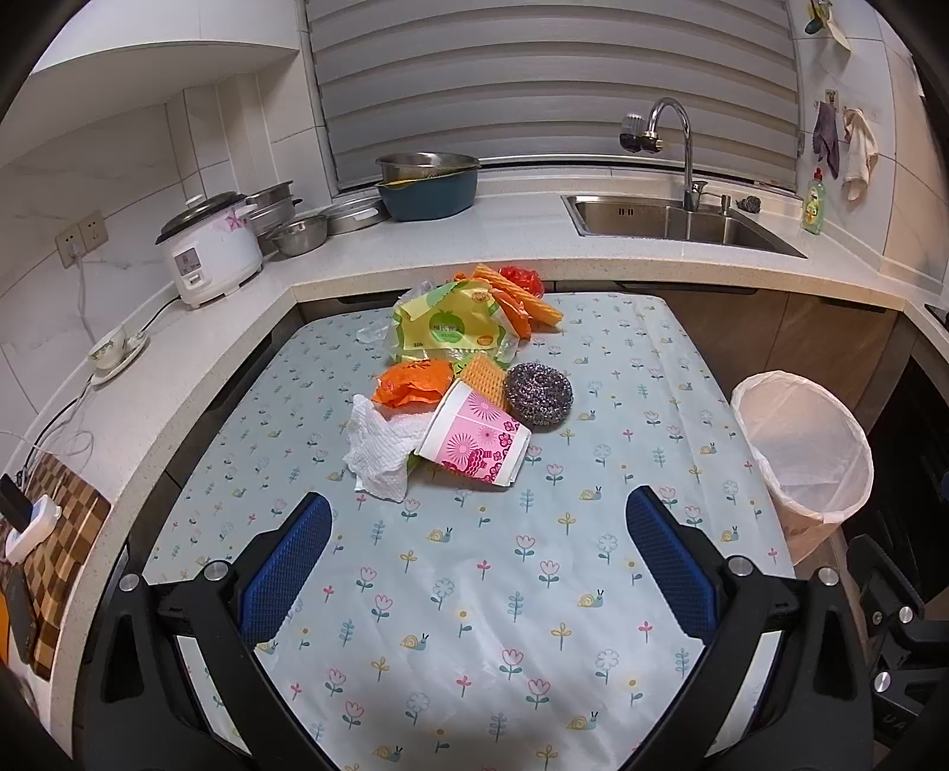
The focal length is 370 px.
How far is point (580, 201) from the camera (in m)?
0.910
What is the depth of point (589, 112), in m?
0.826
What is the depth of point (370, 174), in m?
1.037
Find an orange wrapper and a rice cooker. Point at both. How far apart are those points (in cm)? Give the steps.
Orange wrapper: at (410, 381), depth: about 32.1 cm
Rice cooker: at (209, 245), depth: about 59.0 cm
Difference in the image plane: about 59.6 cm
Depth difference = 59.0 - 32.1 = 26.9 cm
Distance = sqrt(difference in the image plane^2 + depth difference^2) = sqrt(59.6^2 + 26.9^2) = 65.4 cm
